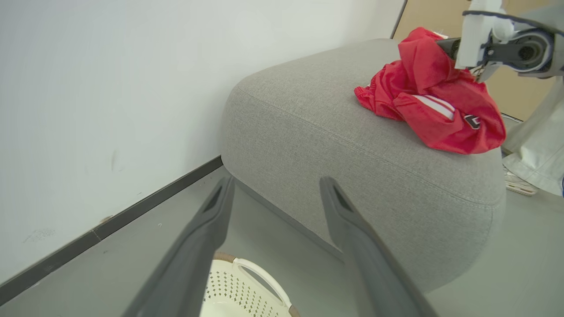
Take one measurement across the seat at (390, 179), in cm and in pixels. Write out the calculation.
Physical span ~ 50.8 cm
Edges: (270, 67), (475, 259)
Span in pixels = sqrt((475 - 270)**2 + (259 - 67)**2) = 281 px
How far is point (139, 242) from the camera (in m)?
0.491
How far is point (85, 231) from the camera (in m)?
0.449
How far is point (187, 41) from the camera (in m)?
0.424
